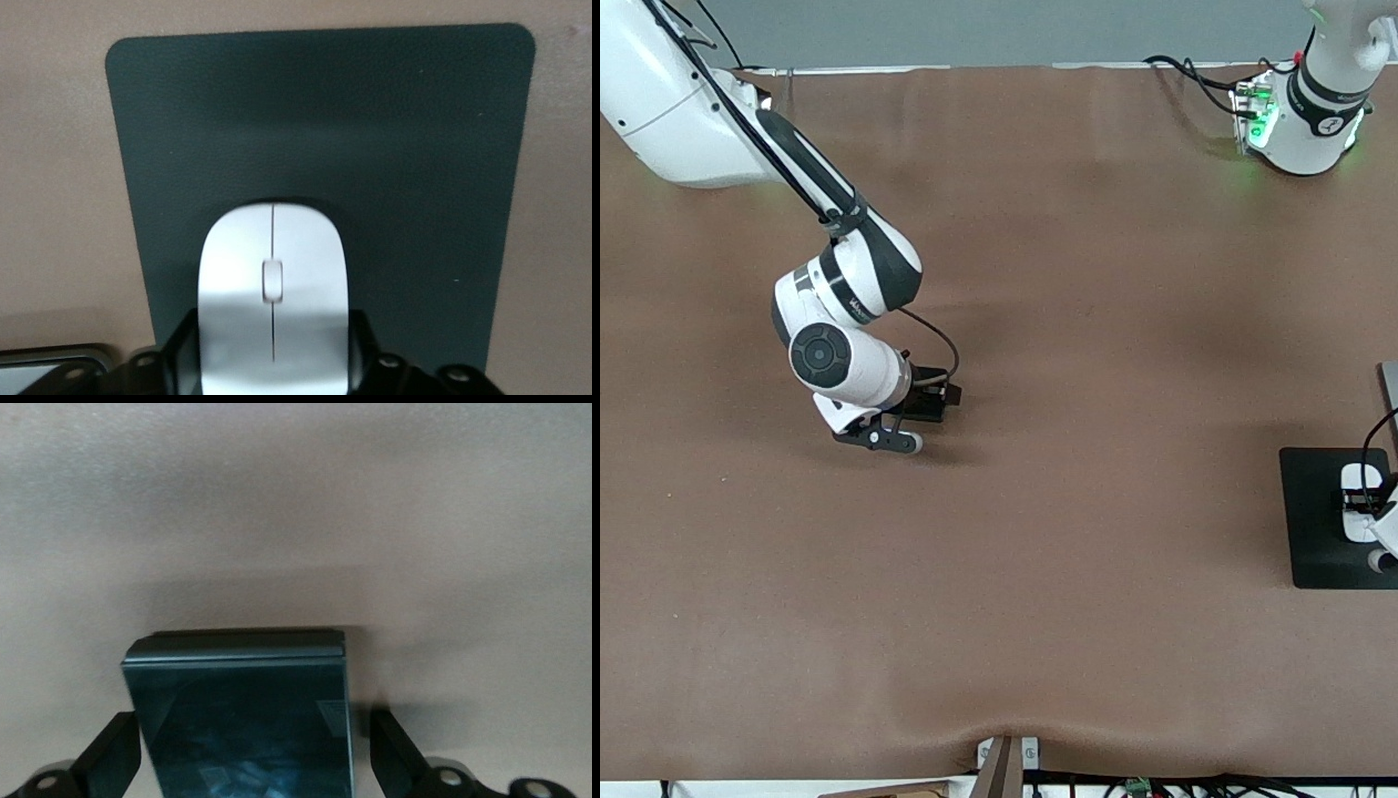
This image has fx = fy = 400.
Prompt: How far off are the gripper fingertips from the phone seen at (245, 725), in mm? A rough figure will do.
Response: Roughly 37 millimetres.

